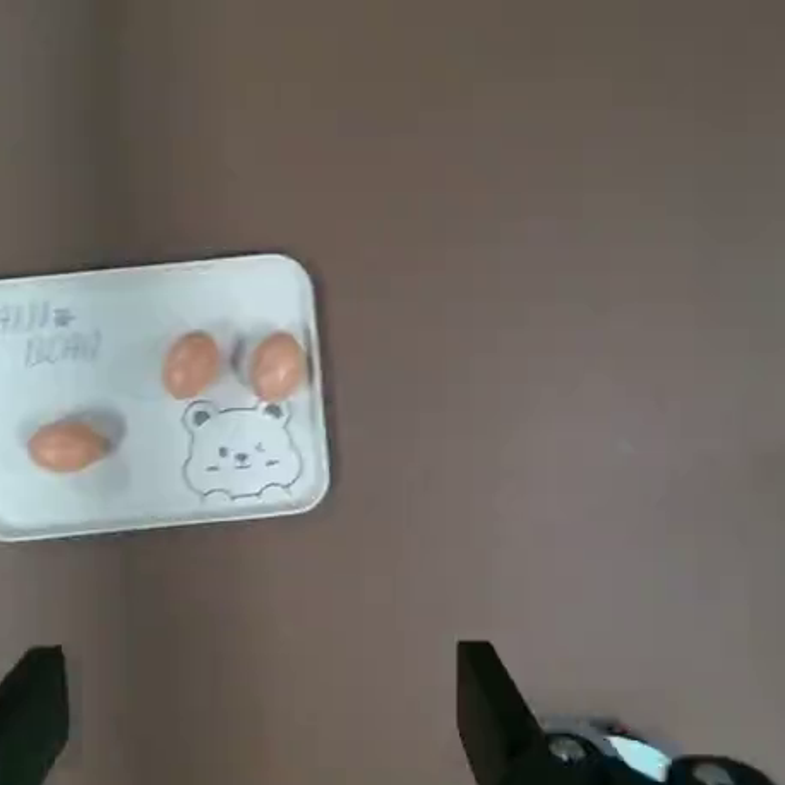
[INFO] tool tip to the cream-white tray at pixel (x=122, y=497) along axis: 415 mm
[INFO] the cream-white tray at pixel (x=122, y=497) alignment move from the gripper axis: 150 mm to the left, 66 mm down
